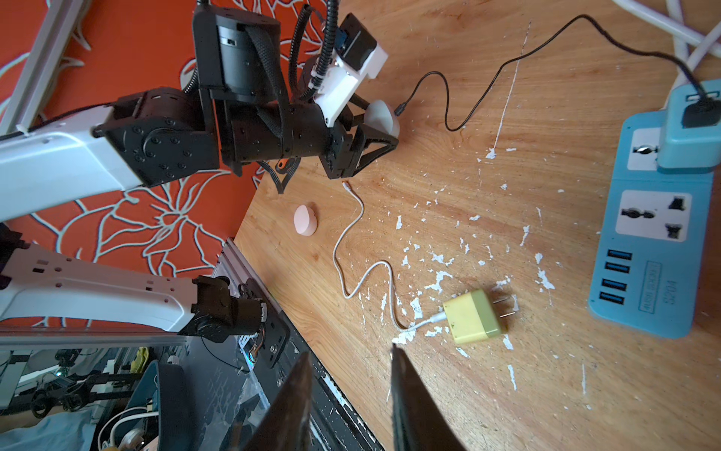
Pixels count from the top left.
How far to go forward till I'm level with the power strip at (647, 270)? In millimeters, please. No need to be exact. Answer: about 86 mm
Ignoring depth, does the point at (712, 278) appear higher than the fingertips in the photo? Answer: yes
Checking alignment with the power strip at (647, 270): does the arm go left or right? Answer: right
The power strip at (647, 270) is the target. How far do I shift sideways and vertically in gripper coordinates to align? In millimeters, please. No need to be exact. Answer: 210 mm to the right / 23 mm down
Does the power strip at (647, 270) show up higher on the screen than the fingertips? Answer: yes
